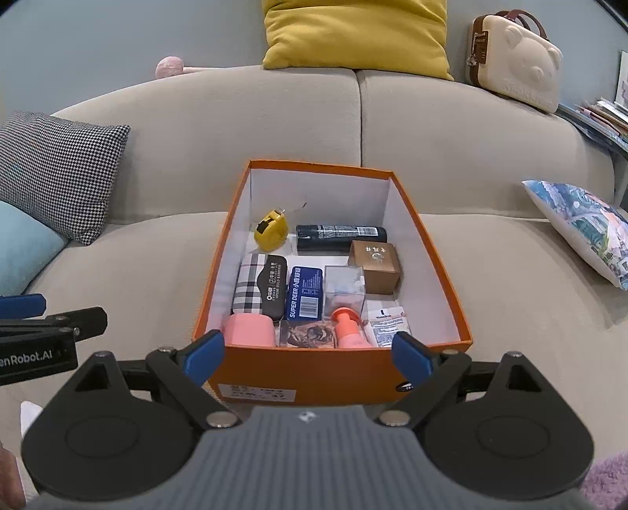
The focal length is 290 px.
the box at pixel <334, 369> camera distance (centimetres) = 22
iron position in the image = no iron in view
